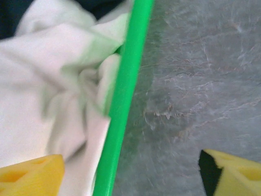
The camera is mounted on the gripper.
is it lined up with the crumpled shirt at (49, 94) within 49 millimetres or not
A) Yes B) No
B

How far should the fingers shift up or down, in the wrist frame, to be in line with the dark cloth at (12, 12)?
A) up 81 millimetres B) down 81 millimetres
A

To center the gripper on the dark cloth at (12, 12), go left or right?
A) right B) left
B

